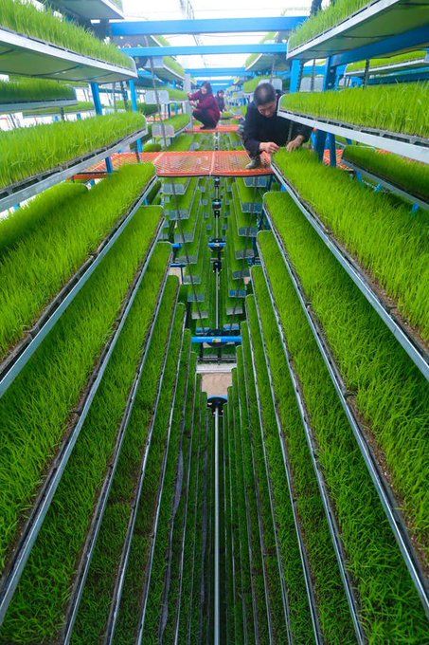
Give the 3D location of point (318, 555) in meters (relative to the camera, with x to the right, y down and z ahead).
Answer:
(0.34, 0.77, 1.05)

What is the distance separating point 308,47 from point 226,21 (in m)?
2.03

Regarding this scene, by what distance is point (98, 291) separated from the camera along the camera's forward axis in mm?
1609

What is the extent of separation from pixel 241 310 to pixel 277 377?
2065 millimetres

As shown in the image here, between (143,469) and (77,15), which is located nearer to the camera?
(143,469)

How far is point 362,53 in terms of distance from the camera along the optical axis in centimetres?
217

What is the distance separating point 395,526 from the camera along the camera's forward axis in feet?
2.22

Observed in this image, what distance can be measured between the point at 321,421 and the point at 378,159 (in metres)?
1.87

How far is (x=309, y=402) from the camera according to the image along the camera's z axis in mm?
1229

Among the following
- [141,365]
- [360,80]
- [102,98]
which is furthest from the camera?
[102,98]

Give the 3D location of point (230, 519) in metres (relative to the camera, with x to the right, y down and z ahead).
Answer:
(0.11, 1.38, 2.23)

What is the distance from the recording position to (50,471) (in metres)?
0.83

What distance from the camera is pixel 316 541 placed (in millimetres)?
1075

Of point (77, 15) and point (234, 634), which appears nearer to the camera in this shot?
point (234, 634)

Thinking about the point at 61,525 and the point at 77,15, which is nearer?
the point at 61,525

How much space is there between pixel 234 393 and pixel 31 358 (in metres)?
2.05

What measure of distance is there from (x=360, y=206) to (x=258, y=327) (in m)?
1.37

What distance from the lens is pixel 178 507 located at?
1881 mm

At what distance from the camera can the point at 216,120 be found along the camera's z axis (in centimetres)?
776

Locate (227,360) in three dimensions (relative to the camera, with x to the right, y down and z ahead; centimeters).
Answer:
(16, 48, 397)

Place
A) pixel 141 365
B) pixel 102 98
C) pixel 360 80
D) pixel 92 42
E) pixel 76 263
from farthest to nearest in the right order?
pixel 102 98 → pixel 360 80 → pixel 92 42 → pixel 141 365 → pixel 76 263

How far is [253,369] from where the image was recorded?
2.46m

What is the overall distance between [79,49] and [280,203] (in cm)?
162
